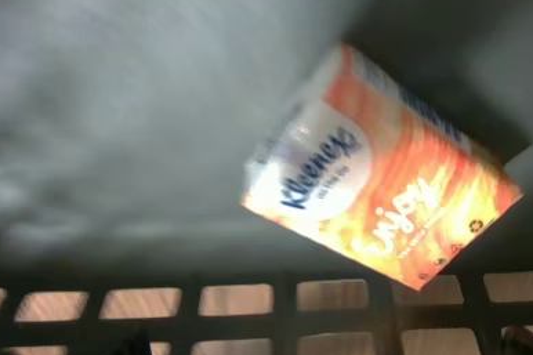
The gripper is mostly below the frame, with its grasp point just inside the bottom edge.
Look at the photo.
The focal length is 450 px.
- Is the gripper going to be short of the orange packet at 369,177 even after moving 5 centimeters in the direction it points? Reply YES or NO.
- NO.
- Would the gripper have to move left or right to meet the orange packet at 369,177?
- Right.
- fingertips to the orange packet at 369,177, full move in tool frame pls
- Right 1.3 centimeters, then up 2.4 centimeters, then forward 3.6 centimeters.
